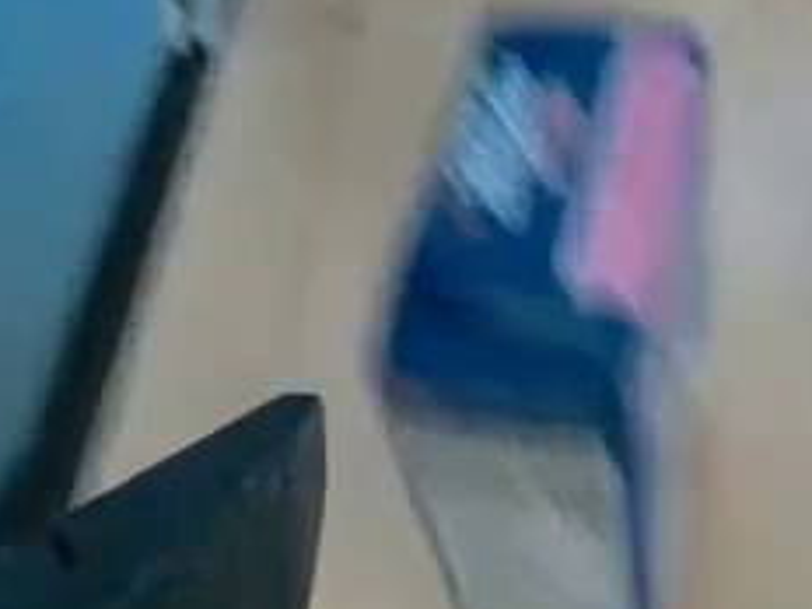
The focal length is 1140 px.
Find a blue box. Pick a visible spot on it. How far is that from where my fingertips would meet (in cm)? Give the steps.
Where the fingertips would meet: pixel (623, 417), depth ≈ 10.9 cm
Blue box: pixel (547, 327), depth ≈ 15.9 cm
Ahead = object depth - fingertip depth = 15.9 - 10.9 = 5.0 cm
Right of the fingertips ≈ -0.6 cm
Down from the fingertips ≈ -0.4 cm
Total distance = sqrt(ahead^2 + right^2 + down^2) = sqrt(5.0^2 + (-0.6)^2 + (-0.4)^2) = 5.1 cm
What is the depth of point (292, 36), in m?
0.410
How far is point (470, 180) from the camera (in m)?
0.172
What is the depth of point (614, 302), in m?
0.158
